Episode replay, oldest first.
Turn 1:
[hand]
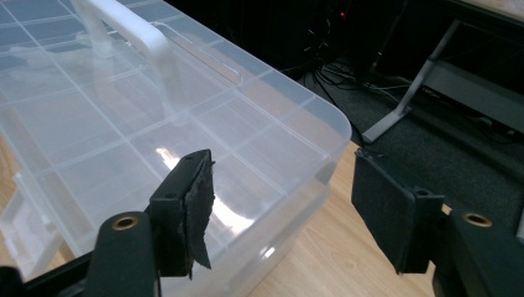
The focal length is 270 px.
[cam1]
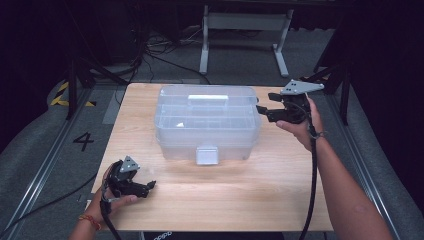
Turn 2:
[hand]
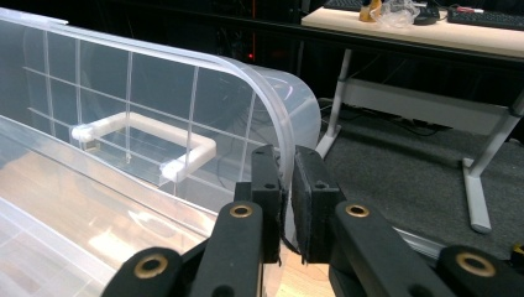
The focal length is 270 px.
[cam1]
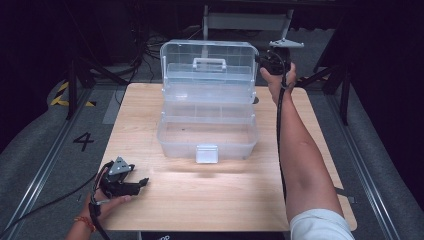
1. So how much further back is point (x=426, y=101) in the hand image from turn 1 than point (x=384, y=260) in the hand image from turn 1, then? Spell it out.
One hundred forty-four centimetres.
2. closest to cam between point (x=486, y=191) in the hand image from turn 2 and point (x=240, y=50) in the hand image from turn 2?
Point (x=486, y=191) in the hand image from turn 2.
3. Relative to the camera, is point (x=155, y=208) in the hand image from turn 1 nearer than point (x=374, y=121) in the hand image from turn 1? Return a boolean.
True
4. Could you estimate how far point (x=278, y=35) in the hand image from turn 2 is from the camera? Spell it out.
Ninety centimetres.
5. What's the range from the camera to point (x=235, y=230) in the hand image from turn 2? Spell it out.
Six centimetres.
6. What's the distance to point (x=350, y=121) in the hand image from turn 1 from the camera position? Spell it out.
One hundred fifty-three centimetres.
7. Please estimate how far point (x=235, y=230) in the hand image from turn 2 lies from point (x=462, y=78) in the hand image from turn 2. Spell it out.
One hundred sixty-nine centimetres.
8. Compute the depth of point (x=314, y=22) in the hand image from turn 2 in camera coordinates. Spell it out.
Ninety centimetres.
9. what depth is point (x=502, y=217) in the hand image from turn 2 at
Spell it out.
One hundred eighteen centimetres.
